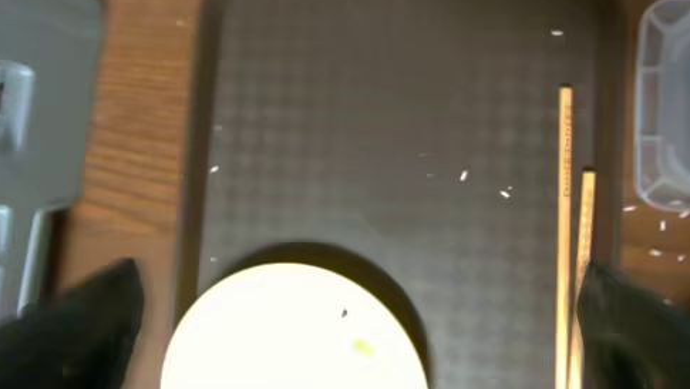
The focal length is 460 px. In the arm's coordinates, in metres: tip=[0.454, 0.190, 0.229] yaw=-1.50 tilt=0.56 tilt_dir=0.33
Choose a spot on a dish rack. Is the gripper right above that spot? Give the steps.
Dish rack: pixel (3, 26)
Spot straight below the gripper: (409, 219)
Gap right in the image ≈ -0.257 m
Gap up in the image ≈ 0.125 m
Image right, in the arm's axes = (cos(yaw), sin(yaw)) = (cos(-1.50), sin(-1.50)) = (0.071, -0.997)
Image up, in the arm's axes = (-sin(yaw), cos(yaw)) = (0.997, 0.071)
Move = gap right · image right + gap up · image up = -0.257 · (0.071, -0.997) + 0.125 · (0.997, 0.071) = (0.106, 0.265) m
Goal = tip + move = (0.454, 0.190) + (0.106, 0.265) = (0.560, 0.455) m
Length of the move = √(0.106² + 0.265²) = 0.285 m
Lined up (within 0.02 m)? 0.285 ≥ 0.02, so no
